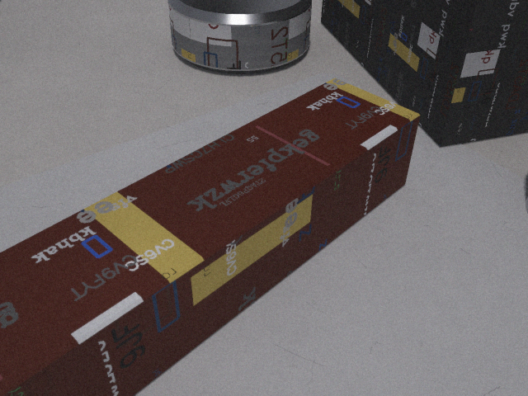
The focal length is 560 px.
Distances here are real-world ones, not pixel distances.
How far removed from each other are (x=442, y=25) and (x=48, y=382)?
0.689 feet

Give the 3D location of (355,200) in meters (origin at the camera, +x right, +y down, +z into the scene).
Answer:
(0.035, 0.001, 0.214)

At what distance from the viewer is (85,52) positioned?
0.343 metres

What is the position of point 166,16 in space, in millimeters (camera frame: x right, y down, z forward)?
(-68, -126, 389)

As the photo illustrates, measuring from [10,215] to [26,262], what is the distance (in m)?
0.079

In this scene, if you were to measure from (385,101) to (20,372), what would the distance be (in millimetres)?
165

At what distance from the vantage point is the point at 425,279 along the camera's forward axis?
202mm

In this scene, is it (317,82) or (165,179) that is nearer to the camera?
(165,179)

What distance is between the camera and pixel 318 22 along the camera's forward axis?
1.258 ft

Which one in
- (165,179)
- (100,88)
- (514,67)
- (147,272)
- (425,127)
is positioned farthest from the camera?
(100,88)

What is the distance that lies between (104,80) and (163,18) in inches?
3.65

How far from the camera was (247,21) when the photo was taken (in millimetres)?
301

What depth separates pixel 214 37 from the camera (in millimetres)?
307

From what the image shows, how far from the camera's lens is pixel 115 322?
14.2 centimetres

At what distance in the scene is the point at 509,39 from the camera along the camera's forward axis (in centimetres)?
23.9

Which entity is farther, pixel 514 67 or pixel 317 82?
pixel 317 82

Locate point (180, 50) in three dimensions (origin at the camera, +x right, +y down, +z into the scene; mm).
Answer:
(-49, -86, 329)

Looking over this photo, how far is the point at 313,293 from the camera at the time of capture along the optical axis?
0.196 meters

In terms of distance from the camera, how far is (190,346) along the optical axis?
0.572ft

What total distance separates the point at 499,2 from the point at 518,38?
23 millimetres

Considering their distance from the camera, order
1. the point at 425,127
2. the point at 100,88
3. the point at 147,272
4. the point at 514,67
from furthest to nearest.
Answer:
the point at 100,88, the point at 425,127, the point at 514,67, the point at 147,272

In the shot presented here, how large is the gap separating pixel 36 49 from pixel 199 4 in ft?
0.360

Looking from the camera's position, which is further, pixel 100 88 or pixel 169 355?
pixel 100 88
